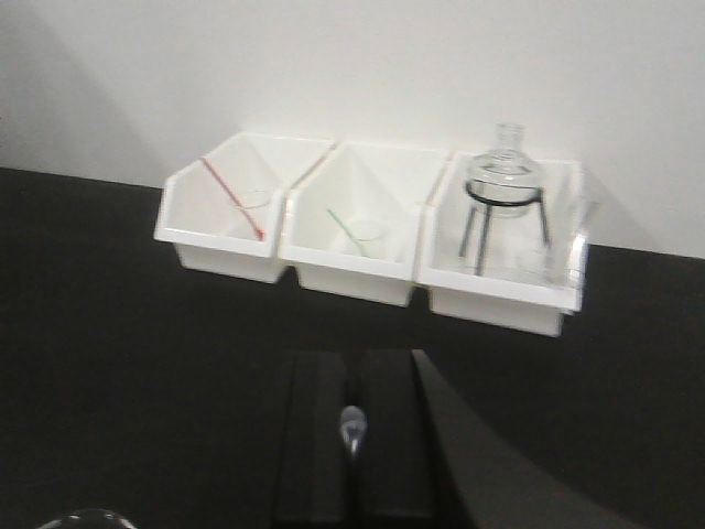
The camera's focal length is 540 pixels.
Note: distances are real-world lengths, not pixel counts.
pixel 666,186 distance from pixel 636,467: 15 inches
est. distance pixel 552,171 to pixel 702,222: 7 inches
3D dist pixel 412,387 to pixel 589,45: 24 inches
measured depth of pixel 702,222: 26 inches
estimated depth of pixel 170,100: 33 inches
